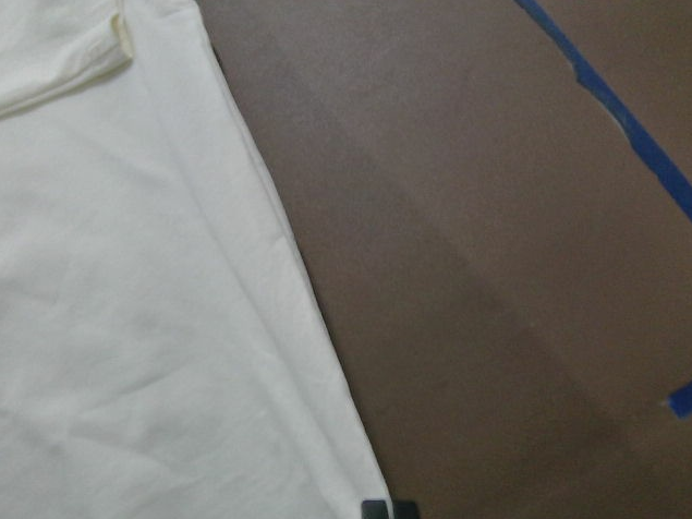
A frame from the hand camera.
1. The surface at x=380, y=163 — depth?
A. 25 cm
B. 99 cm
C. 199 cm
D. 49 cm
A
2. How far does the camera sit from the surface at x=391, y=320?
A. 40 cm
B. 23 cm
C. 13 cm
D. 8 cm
B
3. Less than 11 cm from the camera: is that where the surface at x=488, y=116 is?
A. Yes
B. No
B
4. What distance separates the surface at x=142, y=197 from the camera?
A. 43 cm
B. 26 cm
B
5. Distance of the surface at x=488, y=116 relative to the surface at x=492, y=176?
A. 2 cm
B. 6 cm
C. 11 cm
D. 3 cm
D
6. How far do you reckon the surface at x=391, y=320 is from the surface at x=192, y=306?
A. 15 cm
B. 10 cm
B
